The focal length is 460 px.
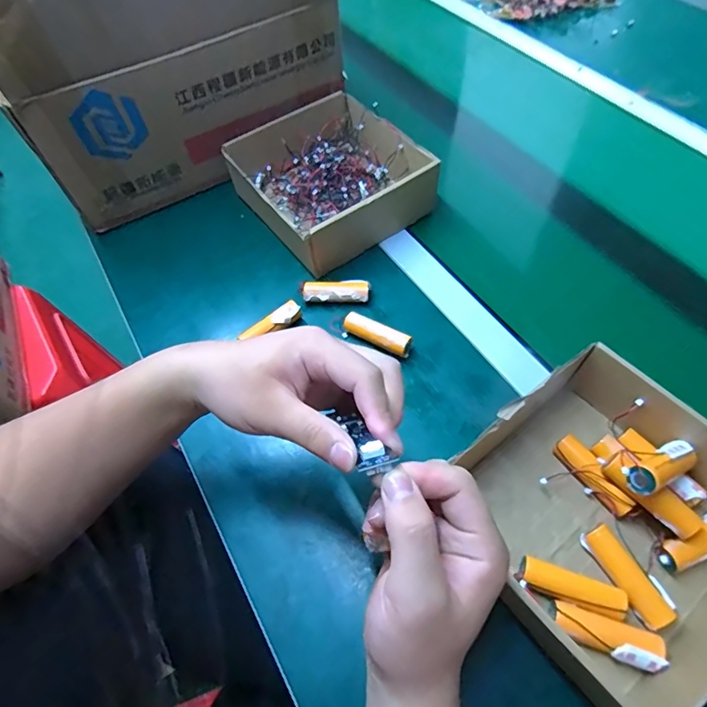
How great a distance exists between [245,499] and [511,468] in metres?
0.24

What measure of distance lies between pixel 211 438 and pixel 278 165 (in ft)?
1.22

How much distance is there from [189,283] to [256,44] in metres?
0.35

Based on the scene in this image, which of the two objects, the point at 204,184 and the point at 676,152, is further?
the point at 676,152

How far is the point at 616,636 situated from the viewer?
316 mm

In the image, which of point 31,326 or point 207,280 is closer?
point 207,280

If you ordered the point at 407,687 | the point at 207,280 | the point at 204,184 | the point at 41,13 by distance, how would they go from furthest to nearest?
the point at 207,280
the point at 204,184
the point at 41,13
the point at 407,687

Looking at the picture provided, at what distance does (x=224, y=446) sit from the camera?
17.03 inches

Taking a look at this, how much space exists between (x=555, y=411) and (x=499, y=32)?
2.542 feet

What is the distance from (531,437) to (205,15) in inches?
20.57

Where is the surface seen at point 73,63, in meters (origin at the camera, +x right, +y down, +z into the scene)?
(-0.268, -0.277, 0.437)

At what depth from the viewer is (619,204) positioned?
954 mm

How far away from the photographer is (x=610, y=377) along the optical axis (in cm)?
39.3

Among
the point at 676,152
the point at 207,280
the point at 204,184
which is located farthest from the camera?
the point at 676,152

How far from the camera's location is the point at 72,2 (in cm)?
40.0

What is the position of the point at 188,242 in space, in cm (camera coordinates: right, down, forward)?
(-24.3, -16.4, 67.4)

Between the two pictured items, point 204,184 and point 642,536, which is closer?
point 642,536

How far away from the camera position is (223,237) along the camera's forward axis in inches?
27.15

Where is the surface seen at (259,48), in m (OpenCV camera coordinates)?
(-0.107, -0.348, 0.521)

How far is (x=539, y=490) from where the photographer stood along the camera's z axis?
390mm

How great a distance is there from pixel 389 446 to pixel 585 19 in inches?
40.44

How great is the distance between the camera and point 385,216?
524 mm

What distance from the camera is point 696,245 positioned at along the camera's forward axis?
0.85m
